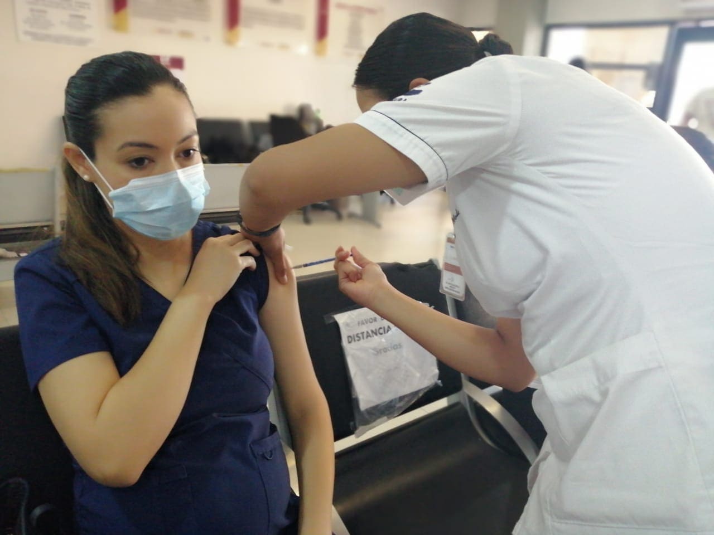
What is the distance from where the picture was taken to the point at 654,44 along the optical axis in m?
6.23

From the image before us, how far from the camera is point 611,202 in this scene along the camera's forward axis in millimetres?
675

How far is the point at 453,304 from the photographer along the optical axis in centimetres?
167

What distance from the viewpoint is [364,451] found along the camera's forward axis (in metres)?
1.51

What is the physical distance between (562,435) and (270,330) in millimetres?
614

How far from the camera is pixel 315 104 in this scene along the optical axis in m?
5.97

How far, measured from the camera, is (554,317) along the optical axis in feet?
2.44

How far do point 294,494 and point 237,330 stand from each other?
413 mm

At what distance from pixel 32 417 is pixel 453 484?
42.5 inches

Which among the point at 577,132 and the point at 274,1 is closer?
the point at 577,132

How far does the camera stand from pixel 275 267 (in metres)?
1.09

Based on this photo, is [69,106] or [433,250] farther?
[433,250]

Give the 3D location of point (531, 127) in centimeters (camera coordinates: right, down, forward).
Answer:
(23, -19, 68)

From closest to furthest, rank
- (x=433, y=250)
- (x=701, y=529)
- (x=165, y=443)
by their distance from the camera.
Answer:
1. (x=701, y=529)
2. (x=165, y=443)
3. (x=433, y=250)

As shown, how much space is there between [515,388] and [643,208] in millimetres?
517

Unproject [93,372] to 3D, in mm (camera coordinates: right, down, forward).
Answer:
(-415, 166, 792)

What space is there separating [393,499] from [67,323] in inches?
37.7

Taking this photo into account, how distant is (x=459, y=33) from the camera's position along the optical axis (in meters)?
0.80

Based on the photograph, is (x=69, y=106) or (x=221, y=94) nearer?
(x=69, y=106)

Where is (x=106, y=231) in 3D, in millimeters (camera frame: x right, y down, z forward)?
(-491, -70, 985)

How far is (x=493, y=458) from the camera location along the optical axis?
1.57m

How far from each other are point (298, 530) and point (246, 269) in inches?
21.5

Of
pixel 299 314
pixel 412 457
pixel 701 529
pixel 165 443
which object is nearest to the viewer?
pixel 701 529
